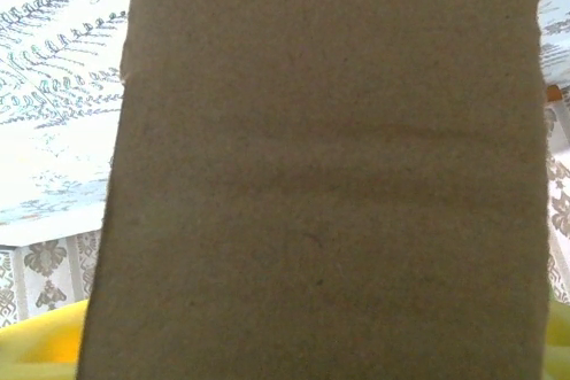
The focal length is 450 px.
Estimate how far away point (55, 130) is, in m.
0.233
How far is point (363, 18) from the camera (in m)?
0.063
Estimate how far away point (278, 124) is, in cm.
5.9
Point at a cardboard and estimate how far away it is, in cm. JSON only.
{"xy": [326, 234], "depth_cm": 5.8}
